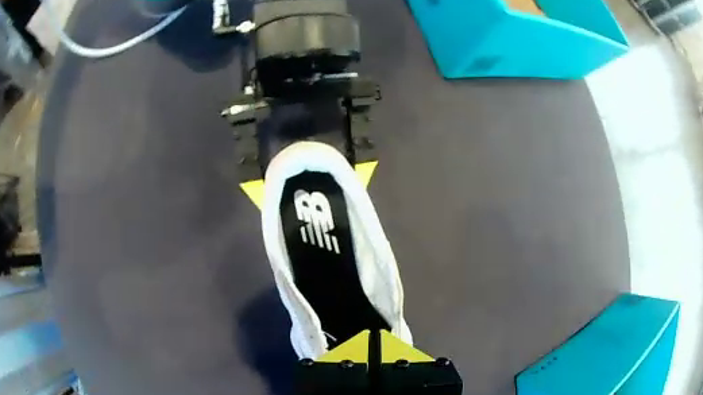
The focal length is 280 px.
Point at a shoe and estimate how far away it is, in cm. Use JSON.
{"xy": [332, 259], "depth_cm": 24.1}
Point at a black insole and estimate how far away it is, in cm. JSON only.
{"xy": [317, 229], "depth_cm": 23.8}
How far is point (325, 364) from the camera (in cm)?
8.5
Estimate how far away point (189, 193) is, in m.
0.252
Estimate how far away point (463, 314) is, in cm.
31.0
